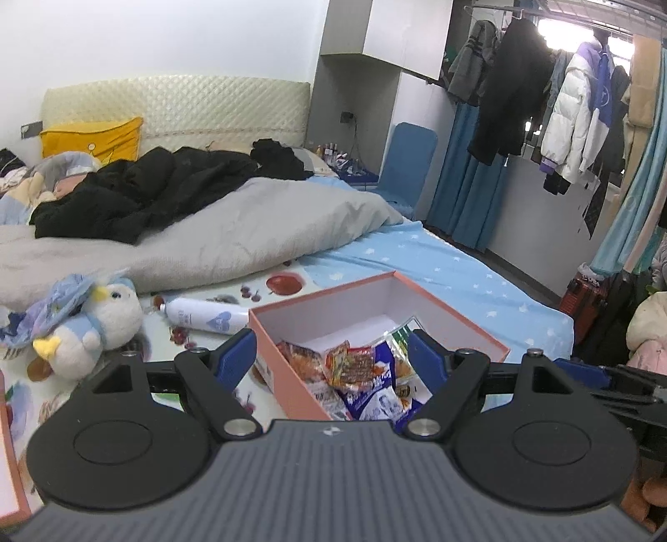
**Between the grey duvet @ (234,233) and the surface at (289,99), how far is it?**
1571 millimeters

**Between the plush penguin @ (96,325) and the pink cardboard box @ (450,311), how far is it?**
654 millimeters

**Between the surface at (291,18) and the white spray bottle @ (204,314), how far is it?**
2127 millimeters

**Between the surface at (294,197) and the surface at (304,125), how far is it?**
1356 millimeters

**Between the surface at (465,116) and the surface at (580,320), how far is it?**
1797 millimeters

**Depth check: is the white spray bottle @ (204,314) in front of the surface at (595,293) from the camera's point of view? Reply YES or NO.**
YES

